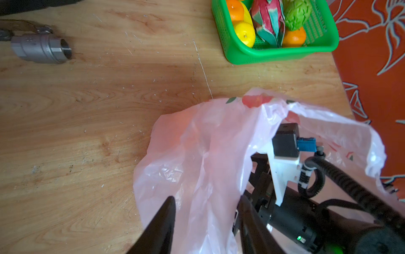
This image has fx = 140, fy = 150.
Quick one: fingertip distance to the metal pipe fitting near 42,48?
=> 0.348 m.
